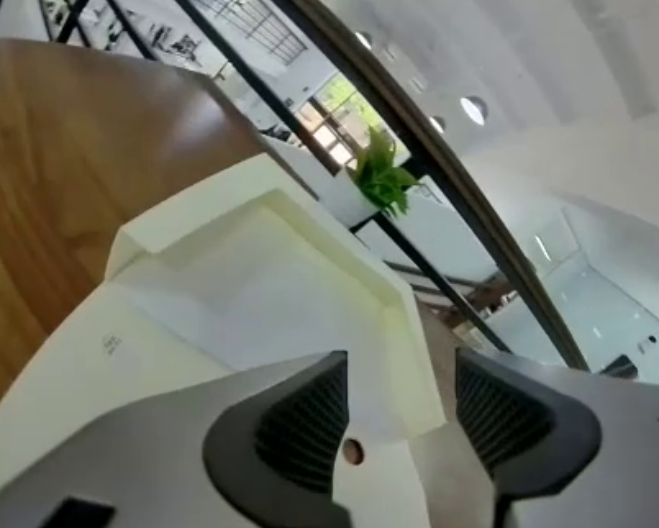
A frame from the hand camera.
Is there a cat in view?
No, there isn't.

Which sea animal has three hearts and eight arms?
An octopus has three hearts and eight arms.

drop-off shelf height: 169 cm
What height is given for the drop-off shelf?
The drop-off shelf height is given as 169 cm.

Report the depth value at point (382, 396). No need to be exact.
0.27 meters

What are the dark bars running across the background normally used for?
As a railing to prevent falls

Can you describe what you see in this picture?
I see a cream-coloured tray or box-like object between my two gripper fingers, beside a wooden surface, with a green plant, a dark railing and a bright white room beyond.

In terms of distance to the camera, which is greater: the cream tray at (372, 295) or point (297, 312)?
the cream tray at (372, 295)

